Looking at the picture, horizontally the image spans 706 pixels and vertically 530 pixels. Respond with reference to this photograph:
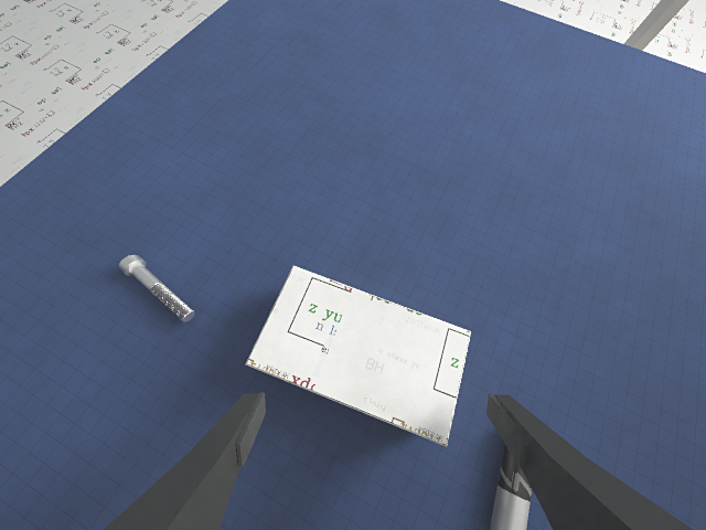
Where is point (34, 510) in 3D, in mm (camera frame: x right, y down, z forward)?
(-151, 116, 137)

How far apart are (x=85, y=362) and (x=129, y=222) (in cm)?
8.9

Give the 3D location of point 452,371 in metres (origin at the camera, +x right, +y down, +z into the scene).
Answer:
(0.046, 0.049, 0.134)

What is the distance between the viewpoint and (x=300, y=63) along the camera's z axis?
0.844ft

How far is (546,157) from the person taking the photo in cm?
23.2

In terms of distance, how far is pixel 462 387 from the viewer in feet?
0.546

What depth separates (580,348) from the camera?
0.583 ft

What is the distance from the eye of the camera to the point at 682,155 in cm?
24.0

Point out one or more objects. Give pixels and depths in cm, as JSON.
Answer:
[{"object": "bolt", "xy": [156, 286], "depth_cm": 16.9}, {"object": "battery", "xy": [511, 497], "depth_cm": 13.7}, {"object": "box", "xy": [364, 353], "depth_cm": 13.5}]

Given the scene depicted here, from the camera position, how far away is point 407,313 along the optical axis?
0.143m

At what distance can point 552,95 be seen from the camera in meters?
0.259

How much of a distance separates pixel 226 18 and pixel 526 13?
0.303 m

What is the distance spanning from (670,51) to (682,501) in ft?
9.110

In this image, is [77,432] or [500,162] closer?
[77,432]

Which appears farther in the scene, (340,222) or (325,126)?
(325,126)

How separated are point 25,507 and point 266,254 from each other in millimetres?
165

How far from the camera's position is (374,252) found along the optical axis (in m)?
0.194

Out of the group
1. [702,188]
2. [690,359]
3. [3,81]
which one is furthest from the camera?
[3,81]
